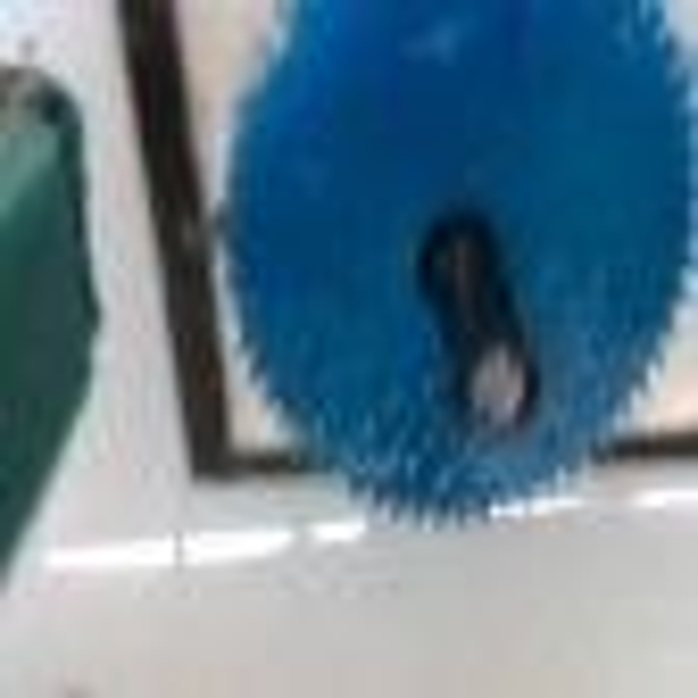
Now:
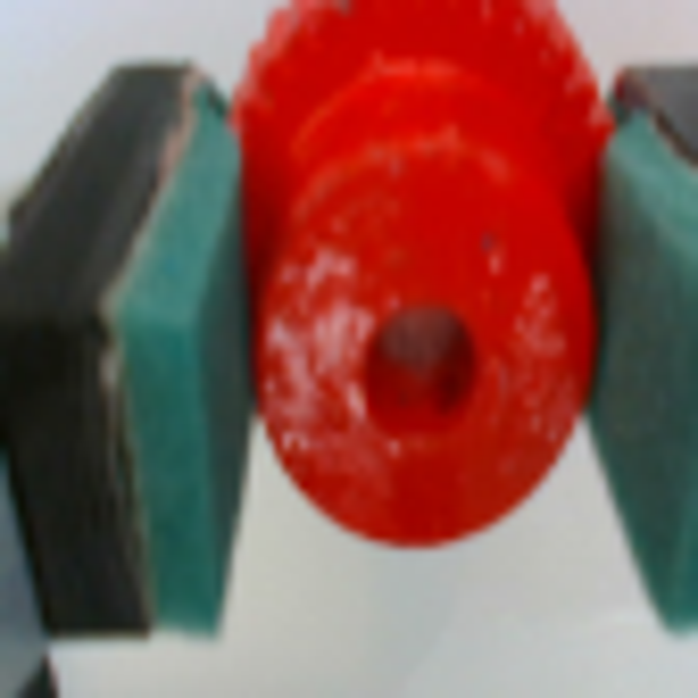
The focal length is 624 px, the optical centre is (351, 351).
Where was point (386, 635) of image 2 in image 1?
[391, 536]
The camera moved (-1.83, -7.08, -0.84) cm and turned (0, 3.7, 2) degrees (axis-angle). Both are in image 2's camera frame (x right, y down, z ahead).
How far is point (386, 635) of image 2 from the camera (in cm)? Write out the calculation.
In image 1: (391, 536)
Lens distortion: too large to triangulate
Estimated depth ≈ 37.5 cm
